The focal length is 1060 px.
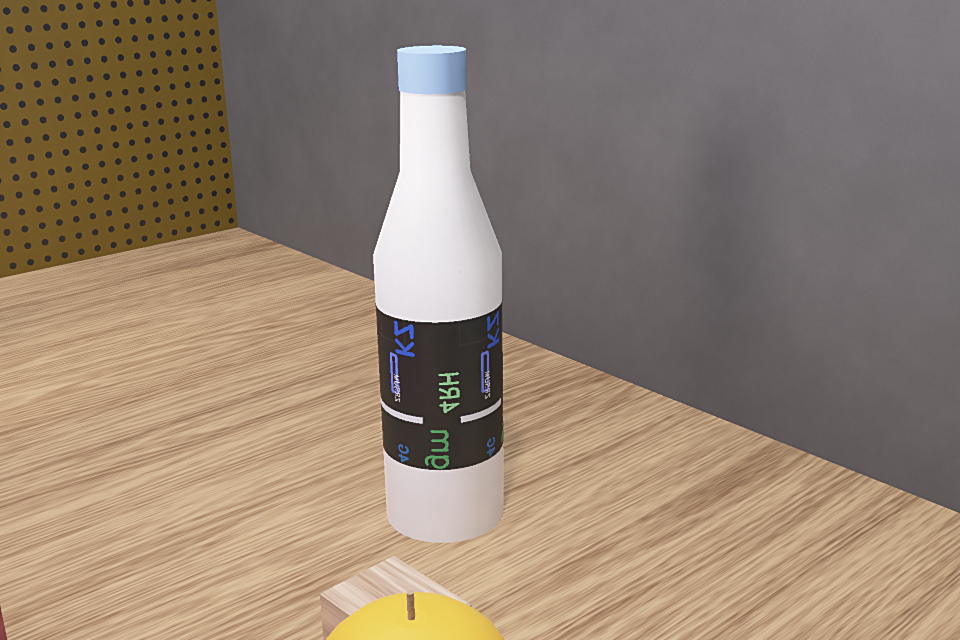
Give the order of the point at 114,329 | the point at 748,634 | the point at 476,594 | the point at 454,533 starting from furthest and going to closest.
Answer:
the point at 114,329 > the point at 454,533 > the point at 476,594 > the point at 748,634

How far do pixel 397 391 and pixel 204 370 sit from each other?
0.881 ft

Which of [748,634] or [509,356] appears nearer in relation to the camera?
[748,634]

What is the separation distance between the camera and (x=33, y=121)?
89.9 centimetres

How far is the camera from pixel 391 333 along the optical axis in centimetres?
48.7

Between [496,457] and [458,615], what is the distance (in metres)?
0.17

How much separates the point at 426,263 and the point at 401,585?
0.14 meters

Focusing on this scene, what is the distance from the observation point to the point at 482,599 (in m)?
0.47

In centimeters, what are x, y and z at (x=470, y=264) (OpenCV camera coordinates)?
(-0.4, -2.5, 47.2)

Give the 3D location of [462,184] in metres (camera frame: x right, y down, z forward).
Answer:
(-0.008, -0.060, 0.472)

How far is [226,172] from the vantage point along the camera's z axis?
3.381ft

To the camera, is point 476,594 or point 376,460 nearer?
point 476,594

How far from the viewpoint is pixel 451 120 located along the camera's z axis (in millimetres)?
461

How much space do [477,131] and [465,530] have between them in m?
0.33

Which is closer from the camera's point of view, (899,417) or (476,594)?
(476,594)

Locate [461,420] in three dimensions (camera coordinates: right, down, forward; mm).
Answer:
(-9, 47, 495)

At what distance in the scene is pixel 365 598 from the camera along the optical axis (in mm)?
433

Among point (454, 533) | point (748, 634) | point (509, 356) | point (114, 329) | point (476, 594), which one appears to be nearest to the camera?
point (748, 634)

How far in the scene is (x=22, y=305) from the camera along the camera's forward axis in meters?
0.85

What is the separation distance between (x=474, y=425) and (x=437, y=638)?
166 millimetres

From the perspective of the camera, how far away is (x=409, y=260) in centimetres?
47.0

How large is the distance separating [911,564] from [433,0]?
1.583 feet

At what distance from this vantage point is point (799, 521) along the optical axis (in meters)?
0.53
